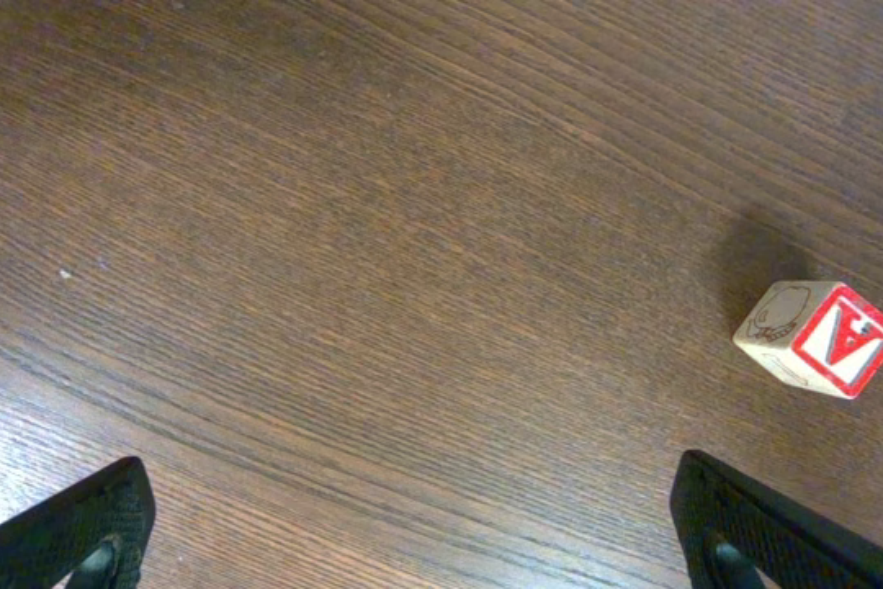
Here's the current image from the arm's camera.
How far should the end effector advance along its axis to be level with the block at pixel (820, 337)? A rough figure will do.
8 cm
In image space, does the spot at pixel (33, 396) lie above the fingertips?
Yes
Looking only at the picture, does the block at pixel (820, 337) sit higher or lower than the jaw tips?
Higher
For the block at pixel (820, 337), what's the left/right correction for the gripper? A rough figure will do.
Right 14 cm
